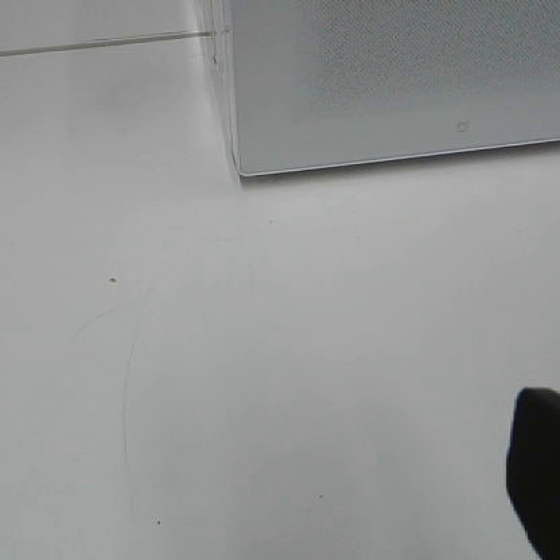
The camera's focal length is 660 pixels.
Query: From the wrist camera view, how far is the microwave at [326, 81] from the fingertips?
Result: 38.9 cm
